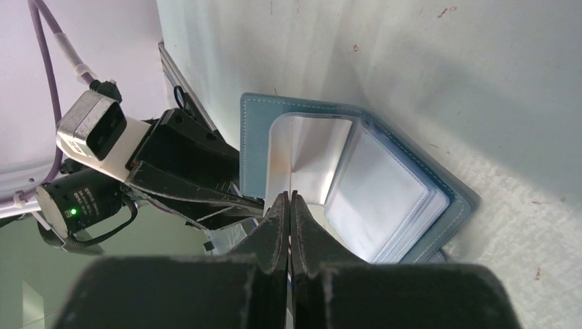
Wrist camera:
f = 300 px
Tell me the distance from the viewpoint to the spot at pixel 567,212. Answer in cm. around 11.0 centimetres
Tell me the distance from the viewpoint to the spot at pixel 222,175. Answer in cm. around 30.8 centimetres
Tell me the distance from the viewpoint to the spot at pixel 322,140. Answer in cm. around 18.0 centimetres
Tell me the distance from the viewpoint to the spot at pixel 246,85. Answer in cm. around 33.5 centimetres
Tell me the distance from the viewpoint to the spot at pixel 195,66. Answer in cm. around 49.3 centimetres
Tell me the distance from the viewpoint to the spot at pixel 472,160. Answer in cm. around 13.6 centimetres
